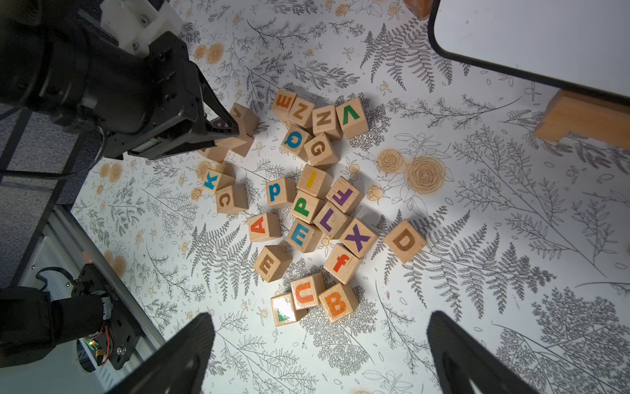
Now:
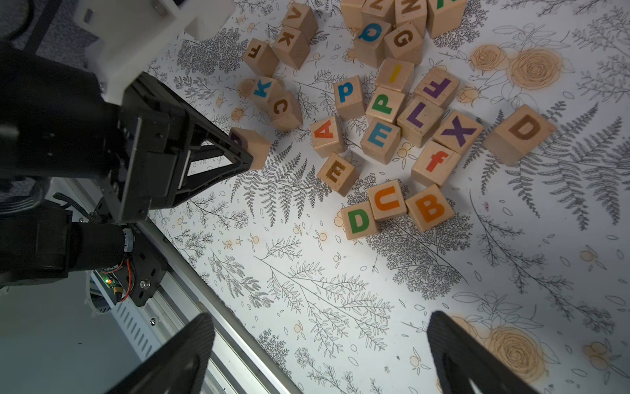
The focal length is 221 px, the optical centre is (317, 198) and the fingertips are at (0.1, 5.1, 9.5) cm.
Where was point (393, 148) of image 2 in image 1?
[313, 243]
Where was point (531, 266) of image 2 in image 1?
[419, 350]
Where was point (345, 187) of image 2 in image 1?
[277, 274]
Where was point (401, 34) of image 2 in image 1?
[316, 145]
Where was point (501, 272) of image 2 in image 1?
[398, 354]
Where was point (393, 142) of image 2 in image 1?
[310, 241]
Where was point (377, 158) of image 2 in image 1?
[300, 251]
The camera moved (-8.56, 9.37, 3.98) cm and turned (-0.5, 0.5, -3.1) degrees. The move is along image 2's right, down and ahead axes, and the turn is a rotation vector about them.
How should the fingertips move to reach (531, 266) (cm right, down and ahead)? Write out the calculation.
In image 1: (419, 350)
Lens distortion: small
With the camera's turn undone = (419, 350) rotated by (0.5, -0.5, 3.1) degrees = (408, 352)
Parallax in x = 408 − 531 = -123 px
Pixels from centre = 408 − 317 = 91 px
Depth = (focal length × move right − pixels from centre × move ahead) ÷ parallax = (221 × (-8.56) − 91 × 3.98) ÷ (-123) = (-1891.76 − 362.18) ÷ (-123) = -2253.94 ÷ (-123) = 18.3 cm
Right of the camera ≈ 17.7 cm
Down from the camera ≈ 5.3 cm
Offset = (right, down, depth) − fingertips = (17.7, 5.3, 18.3) − (0.1, 5.1, 9.5) = (17.6, 0.2, 8.8) cm
Between the fingers? no
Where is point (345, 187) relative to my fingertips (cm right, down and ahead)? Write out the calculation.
In image 1: (277, 274)
Lens distortion: small, but non-square pixels can throw off triangulation
Estimated depth ≈ 23.4 cm
Right of the camera = (x − centre x) × depth ÷ focal length = (345 − 317) × 23.4 ÷ 221 = 3.0 cm
Down from the camera = (y − centre y) × depth ÷ focal length = (187 − 198) × 23.4 ÷ 221 = -1.2 cm
Offset = (right, down, depth) − fingertips = (3.0, -1.2, 23.4) − (0.1, 5.1, 9.5) = (2.9, -6.3, 13.9) cm
Between the fingers? no
